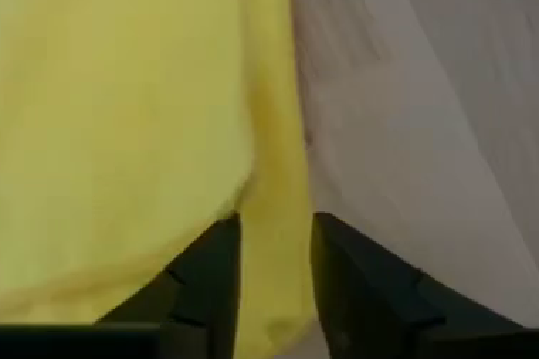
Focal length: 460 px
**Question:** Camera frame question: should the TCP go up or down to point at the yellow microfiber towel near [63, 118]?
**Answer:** Up.

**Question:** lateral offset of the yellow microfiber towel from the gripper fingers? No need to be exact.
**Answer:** Left 7 cm.

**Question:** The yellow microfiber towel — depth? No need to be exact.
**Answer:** 17 cm.

